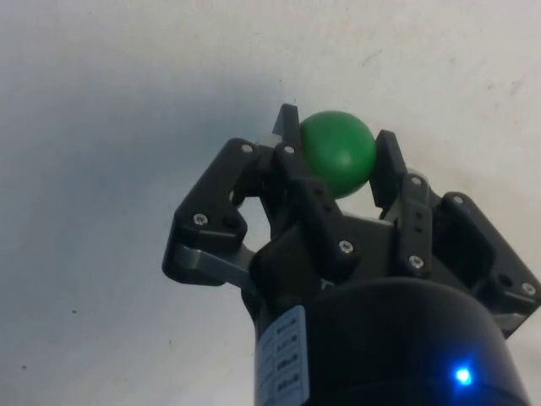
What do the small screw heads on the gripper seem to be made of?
They seem to be made of metal.
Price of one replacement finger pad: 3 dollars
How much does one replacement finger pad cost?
One replacement finger pad costs 3 dollars.
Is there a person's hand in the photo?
No, there isn't.
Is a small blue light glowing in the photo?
Yes, it is.
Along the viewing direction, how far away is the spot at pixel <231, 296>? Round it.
43cm
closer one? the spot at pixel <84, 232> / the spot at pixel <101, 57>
the spot at pixel <101, 57>
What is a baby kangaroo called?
A joey
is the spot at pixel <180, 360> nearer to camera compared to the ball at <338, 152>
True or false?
false
